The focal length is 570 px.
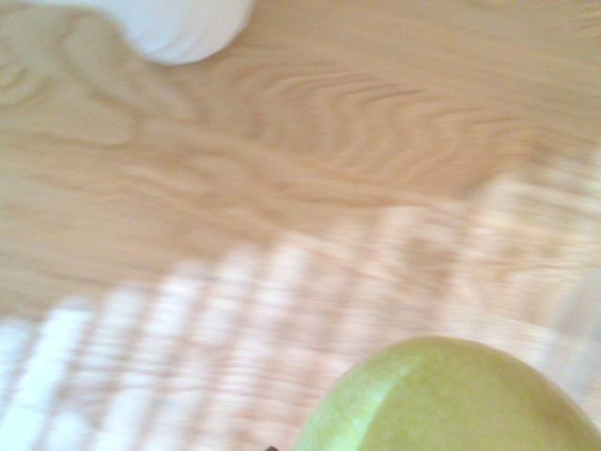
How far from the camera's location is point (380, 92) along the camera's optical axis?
0.977 ft

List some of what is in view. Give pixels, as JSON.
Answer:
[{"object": "green round", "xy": [451, 399]}]

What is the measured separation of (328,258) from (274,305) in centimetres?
3.6

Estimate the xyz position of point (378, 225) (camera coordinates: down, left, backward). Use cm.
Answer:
(0.3, -4.0, -29.1)

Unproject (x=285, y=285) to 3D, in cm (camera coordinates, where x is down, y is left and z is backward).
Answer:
(3.3, 0.8, -28.7)

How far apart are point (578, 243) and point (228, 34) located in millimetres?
209

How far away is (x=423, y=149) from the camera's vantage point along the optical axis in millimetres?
296

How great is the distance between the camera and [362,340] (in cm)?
28.7

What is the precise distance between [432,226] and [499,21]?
115 millimetres

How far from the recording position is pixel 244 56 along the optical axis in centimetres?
29.7

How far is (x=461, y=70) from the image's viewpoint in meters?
0.300

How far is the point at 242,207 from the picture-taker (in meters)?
0.290

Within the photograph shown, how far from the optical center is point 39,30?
293mm

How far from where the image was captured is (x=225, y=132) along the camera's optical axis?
0.961ft

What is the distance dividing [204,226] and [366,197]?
3.32 inches
